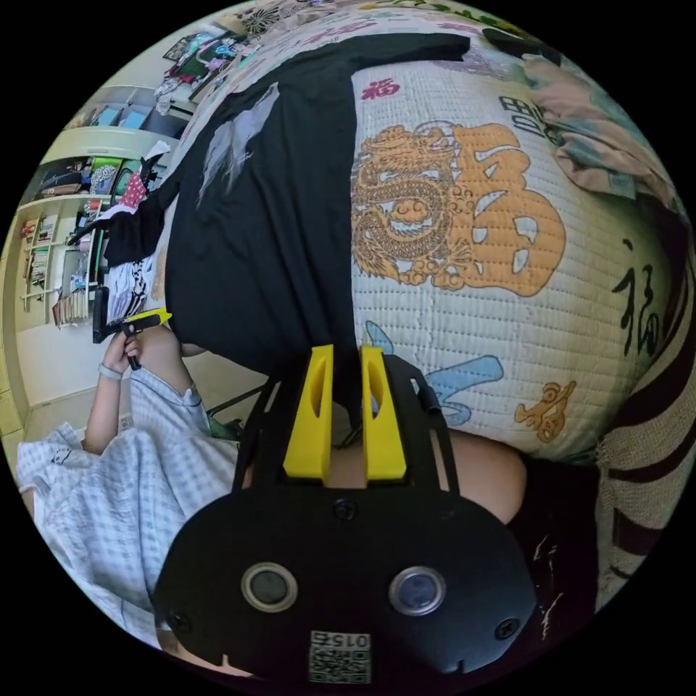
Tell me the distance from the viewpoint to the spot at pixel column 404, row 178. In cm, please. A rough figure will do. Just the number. 12
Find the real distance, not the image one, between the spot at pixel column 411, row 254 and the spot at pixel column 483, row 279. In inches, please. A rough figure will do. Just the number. 2
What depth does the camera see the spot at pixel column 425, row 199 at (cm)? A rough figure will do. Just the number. 12
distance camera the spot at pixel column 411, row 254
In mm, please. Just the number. 132
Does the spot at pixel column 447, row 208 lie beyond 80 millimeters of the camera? Yes.
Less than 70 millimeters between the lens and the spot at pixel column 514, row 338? No.
